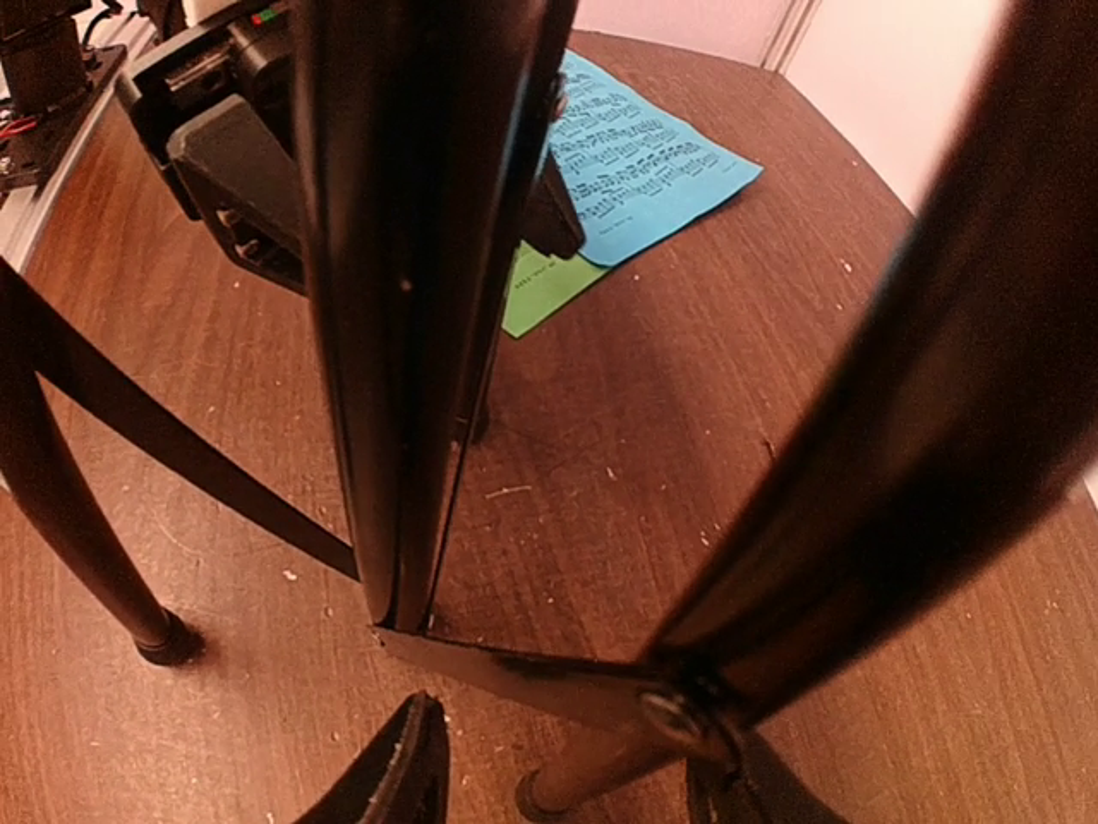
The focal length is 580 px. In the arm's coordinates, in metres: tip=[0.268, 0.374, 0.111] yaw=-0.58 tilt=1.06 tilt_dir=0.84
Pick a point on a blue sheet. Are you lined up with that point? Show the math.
Blue sheet: at (642, 172)
Where the gripper would land if lowered vertically: (566, 720)
Error right in the image: about 0.081 m
Error up in the image: about 0.340 m
Image right, in the arm's axes = (cos(yaw), sin(yaw)) = (cos(-0.58), sin(-0.58)) = (0.836, -0.548)
Image up, in the arm's axes = (-sin(yaw), cos(yaw)) = (0.548, 0.836)
Move = error right * image right + error up * image up = 0.081 * (0.836, -0.548) + 0.340 * (0.548, 0.836) = (0.254, 0.240) m
Target = tip + move = (0.268, 0.374) + (0.254, 0.240) = (0.522, 0.614) m
Length of the move = sqrt(0.254^2 + 0.240^2) = 0.349 m
Lined up (within 0.02 m)? 0.349 >= 0.02, so no
